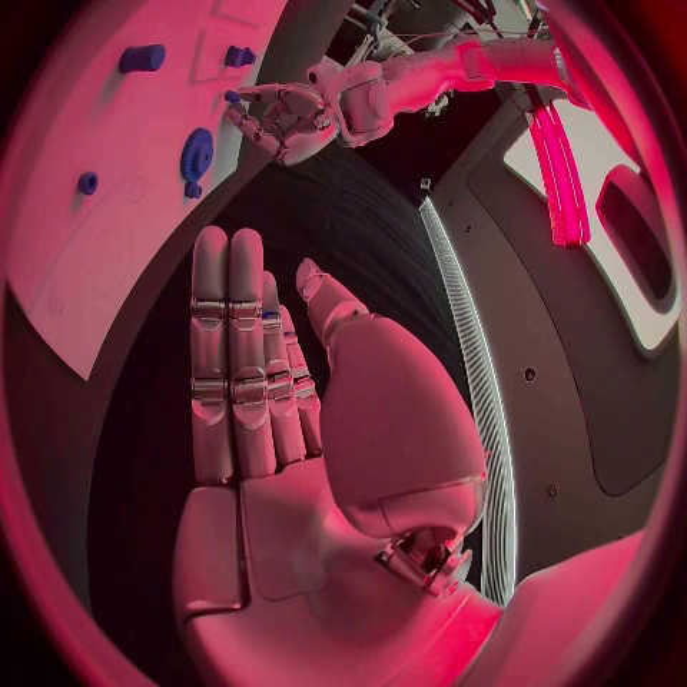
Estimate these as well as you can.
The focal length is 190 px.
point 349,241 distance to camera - 117 centimetres
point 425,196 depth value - 254 centimetres
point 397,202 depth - 214 centimetres
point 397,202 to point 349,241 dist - 149 centimetres
